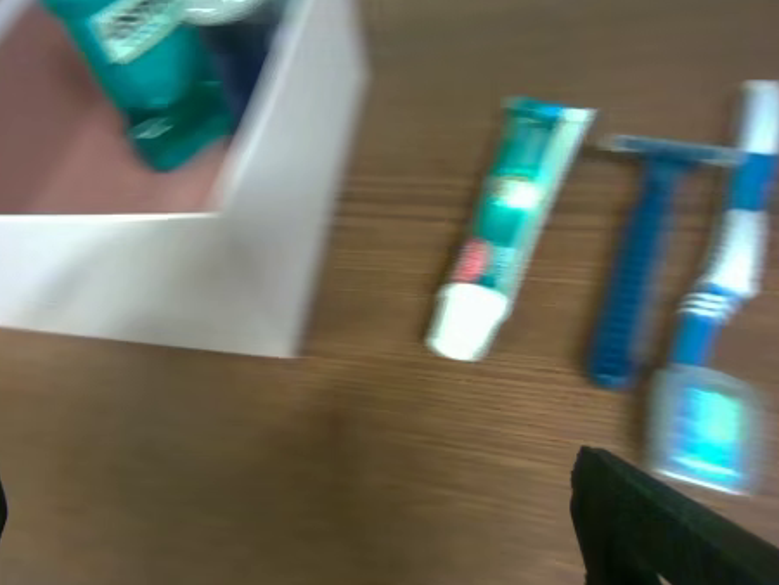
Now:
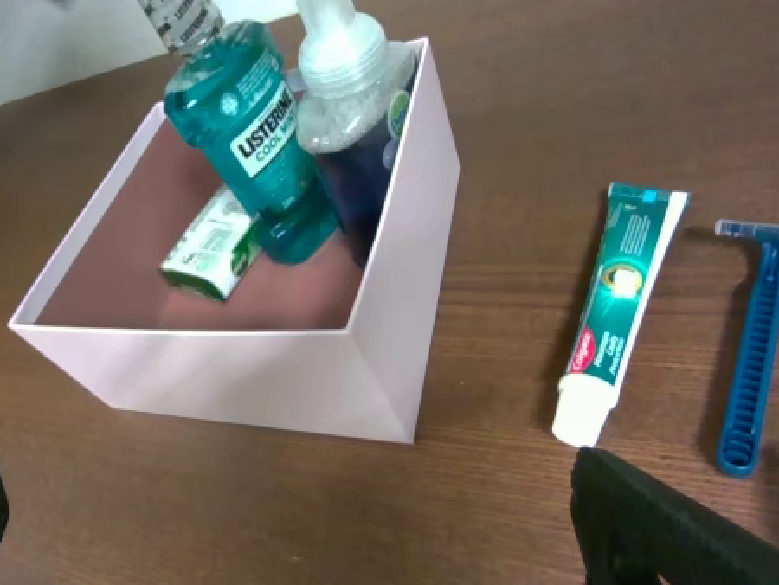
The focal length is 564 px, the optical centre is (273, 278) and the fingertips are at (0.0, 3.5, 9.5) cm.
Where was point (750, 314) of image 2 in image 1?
[633, 231]
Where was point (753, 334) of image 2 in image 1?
[634, 250]
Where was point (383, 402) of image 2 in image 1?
[260, 310]
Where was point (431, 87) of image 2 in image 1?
out of view
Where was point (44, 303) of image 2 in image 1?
out of view
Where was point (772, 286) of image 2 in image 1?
[657, 204]
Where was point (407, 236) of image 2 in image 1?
[298, 131]
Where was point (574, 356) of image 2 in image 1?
[460, 265]
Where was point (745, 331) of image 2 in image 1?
[627, 247]
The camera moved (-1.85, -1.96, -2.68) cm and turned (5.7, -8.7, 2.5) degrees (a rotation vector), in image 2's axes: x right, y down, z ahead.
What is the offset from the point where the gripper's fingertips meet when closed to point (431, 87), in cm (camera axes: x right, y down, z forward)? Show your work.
In image 1: out of view, so can't triangulate
Estimated depth ≈ 30.1 cm
Right of the camera = (x − centre x) × depth / focal length = (431 − 273) × 30.1 / 564 = 8.4 cm
Down from the camera = (y − centre y) × depth / focal length = (87 − 278) × 30.1 / 564 = -10.2 cm
From the fingertips = (right, down, depth) − fingertips = (8.4, -10.2, 30.1) − (0.0, 3.5, 9.5) = (8.4, -13.7, 20.6) cm
Would the fingertips close on that exact spot? no
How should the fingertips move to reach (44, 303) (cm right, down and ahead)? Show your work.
In image 1: out of view, so can't triangulate
Estimated depth ≈ 30.7 cm
Right of the camera = (x − centre x) × depth / focal length = (44 − 273) × 30.7 / 564 = -12.5 cm
Down from the camera = (y − centre y) × depth / focal length = (303 − 278) × 30.7 / 564 = 1.4 cm
From the fingertips = (right, down, depth) − fingertips = (-12.5, 1.4, 30.7) − (0.0, 3.5, 9.5) = (-12.5, -2.1, 21.2) cm
Would the fingertips close on that exact spot? no
